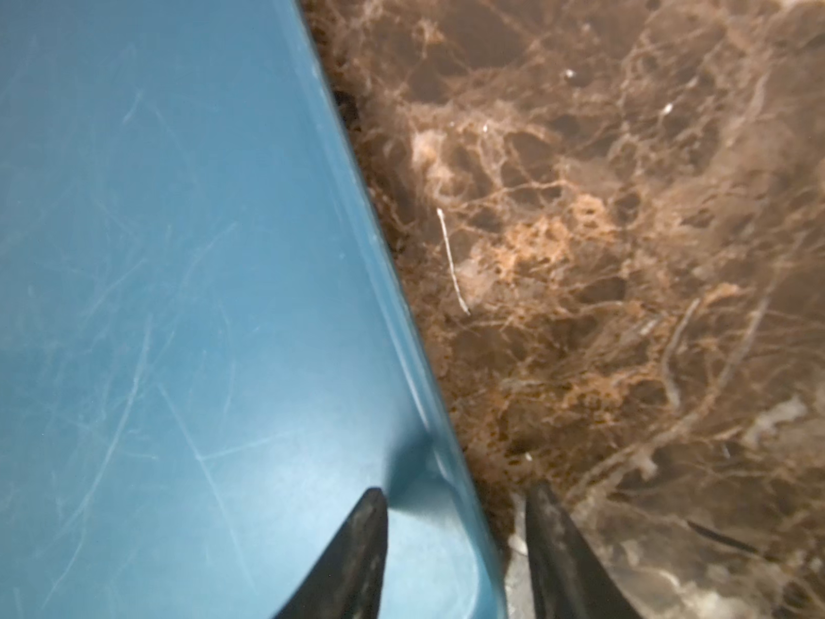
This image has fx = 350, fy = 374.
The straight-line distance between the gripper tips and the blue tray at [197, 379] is 89 mm.
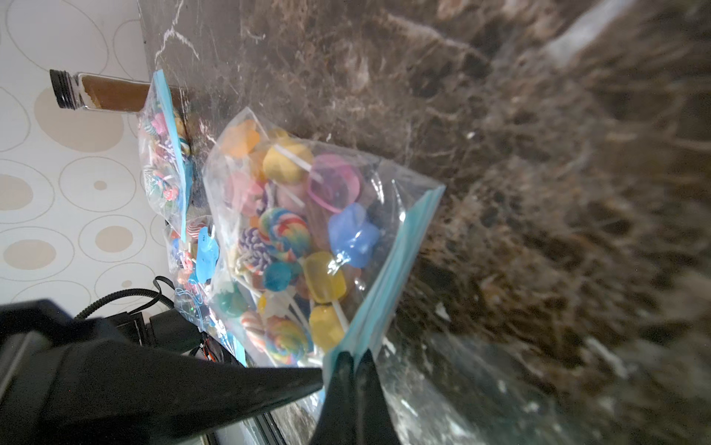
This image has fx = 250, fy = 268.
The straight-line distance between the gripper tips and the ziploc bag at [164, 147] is 308 mm.
